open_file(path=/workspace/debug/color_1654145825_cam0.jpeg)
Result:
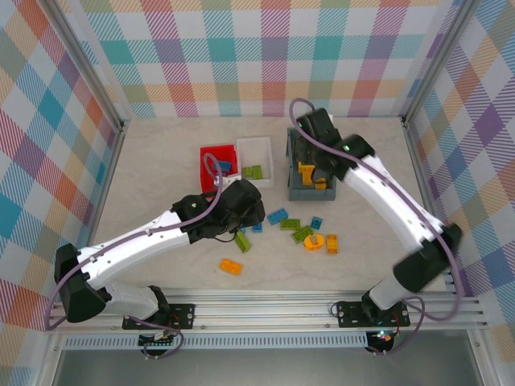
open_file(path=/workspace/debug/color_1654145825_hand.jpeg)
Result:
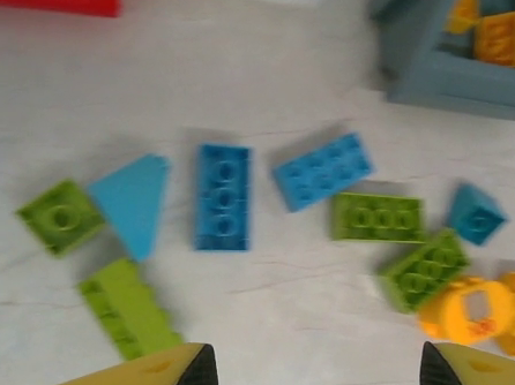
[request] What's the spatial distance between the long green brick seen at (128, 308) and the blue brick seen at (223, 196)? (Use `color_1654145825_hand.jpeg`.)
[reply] 80 millimeters
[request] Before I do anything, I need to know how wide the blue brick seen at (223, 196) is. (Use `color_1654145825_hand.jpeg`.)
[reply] 30 millimeters
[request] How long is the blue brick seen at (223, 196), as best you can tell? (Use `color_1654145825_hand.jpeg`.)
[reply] 63 millimeters
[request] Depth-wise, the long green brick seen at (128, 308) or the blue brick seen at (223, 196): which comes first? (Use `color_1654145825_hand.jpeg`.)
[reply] The long green brick
